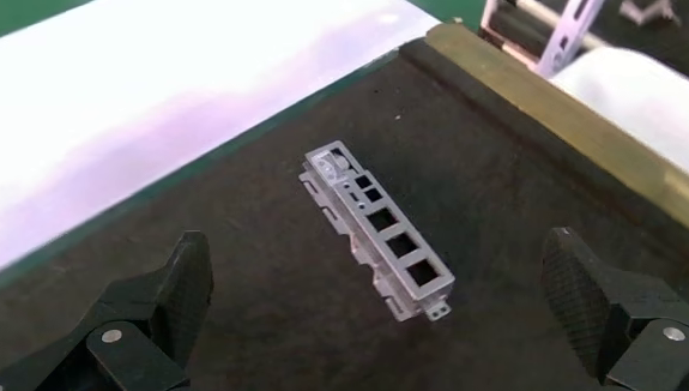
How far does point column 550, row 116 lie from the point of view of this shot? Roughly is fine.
Along the camera's viewing axis, point column 550, row 116 is 0.44 metres out.
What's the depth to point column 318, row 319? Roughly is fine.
Relative to the camera, point column 318, row 319 sits at a depth of 0.33 metres.
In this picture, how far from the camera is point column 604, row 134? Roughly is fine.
The camera is separated from point column 604, row 134 by 0.43 metres.
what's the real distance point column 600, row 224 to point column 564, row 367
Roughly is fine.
The distance from point column 600, row 224 to point column 564, row 367 is 0.12 metres.
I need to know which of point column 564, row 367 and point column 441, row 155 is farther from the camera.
From the camera's viewpoint, the farther of point column 564, row 367 and point column 441, row 155 is point column 441, row 155.
